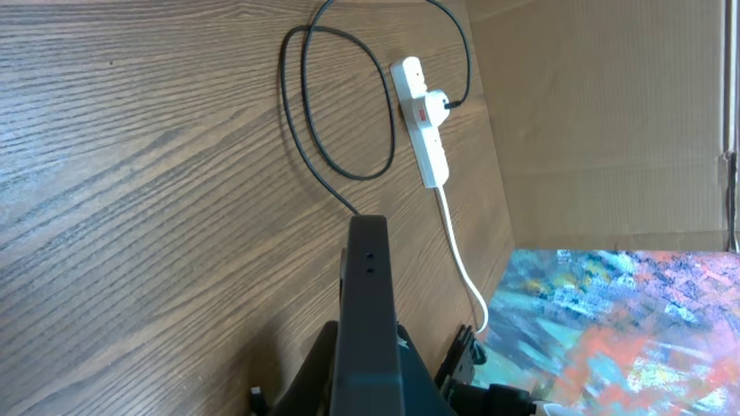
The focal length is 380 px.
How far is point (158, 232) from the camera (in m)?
0.283
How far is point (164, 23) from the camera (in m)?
0.295
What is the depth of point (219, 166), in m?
0.327
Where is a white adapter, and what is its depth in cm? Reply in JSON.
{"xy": [422, 104], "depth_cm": 55.5}
